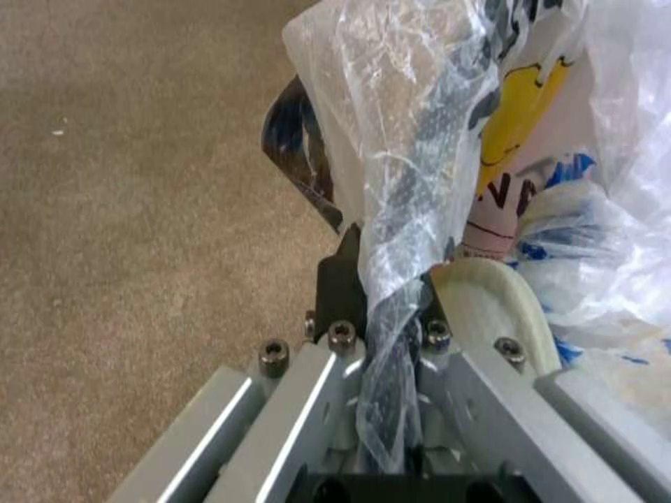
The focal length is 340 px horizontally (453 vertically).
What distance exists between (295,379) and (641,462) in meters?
0.07

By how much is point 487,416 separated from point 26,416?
0.40 meters

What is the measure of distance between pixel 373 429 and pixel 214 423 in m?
0.04

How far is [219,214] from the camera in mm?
458

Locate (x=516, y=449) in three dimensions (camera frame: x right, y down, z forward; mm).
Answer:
(37, 30, 69)

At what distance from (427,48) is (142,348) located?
365 mm

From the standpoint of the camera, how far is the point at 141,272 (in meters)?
0.40

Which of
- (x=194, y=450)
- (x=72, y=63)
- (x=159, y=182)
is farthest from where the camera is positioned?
(x=72, y=63)

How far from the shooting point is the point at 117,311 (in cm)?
36.8

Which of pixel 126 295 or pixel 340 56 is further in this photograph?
pixel 126 295

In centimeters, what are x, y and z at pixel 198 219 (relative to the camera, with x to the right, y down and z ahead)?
(-17.8, -3.3, 44.7)

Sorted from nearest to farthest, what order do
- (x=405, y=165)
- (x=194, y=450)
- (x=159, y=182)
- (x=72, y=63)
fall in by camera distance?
(x=194, y=450)
(x=405, y=165)
(x=159, y=182)
(x=72, y=63)

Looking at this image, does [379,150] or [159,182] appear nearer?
[379,150]

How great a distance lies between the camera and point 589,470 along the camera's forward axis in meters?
0.06

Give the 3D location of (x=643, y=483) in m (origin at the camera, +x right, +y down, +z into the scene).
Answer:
(0.055, 0.031, 0.061)

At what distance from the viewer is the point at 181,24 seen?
0.65m

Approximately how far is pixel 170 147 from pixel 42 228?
0.565ft

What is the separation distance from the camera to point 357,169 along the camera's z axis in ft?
0.35

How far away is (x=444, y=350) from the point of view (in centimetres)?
9.6

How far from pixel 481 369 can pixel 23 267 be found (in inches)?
18.63

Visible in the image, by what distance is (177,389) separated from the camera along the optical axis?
344mm

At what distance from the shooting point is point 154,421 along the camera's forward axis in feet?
1.07

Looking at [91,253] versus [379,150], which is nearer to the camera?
[379,150]
